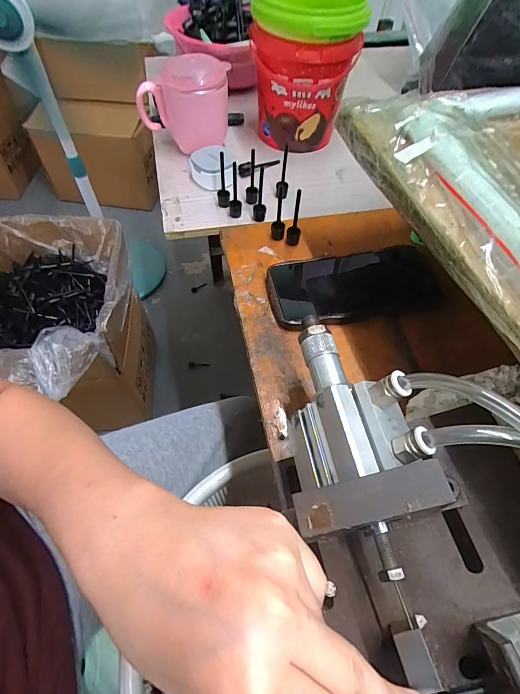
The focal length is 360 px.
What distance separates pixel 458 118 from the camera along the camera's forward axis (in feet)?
0.864

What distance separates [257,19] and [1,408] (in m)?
0.471

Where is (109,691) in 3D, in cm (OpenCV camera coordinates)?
(-16.2, 37.0, 38.8)

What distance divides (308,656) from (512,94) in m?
0.393

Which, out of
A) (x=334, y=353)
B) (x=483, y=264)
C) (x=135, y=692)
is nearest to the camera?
(x=483, y=264)

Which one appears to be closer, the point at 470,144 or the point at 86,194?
the point at 470,144

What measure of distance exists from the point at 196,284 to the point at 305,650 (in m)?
1.254

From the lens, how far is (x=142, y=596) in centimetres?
13.7

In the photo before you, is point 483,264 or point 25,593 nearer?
point 483,264

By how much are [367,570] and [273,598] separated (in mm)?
112

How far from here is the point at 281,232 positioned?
398 millimetres

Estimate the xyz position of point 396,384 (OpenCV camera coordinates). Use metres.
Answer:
(0.072, 0.020, 0.192)

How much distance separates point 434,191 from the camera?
23.5cm

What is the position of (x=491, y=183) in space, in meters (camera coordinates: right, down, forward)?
(0.143, -0.101, 0.222)

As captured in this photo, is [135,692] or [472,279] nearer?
[472,279]

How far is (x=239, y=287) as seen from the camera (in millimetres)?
366

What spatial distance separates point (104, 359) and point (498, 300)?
666 millimetres

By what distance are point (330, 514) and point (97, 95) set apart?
1.691m

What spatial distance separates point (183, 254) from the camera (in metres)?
1.364

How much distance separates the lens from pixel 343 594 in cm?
20.8

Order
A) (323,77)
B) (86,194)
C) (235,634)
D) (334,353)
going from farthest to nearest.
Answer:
(86,194) → (323,77) → (334,353) → (235,634)

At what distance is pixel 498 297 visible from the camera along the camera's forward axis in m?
0.189

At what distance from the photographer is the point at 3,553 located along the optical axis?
0.945 ft
